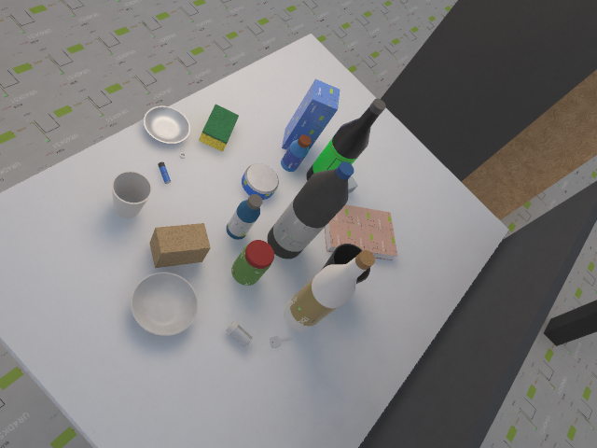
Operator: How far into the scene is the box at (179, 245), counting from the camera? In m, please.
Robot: About 1.03 m
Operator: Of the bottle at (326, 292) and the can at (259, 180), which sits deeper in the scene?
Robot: The can
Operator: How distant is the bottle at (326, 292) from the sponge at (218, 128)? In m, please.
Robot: About 0.51 m
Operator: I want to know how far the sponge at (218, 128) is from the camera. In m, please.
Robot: About 1.25 m
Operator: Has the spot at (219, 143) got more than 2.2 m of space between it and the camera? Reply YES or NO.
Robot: NO
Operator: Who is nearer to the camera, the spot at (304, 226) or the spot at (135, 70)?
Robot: The spot at (304, 226)
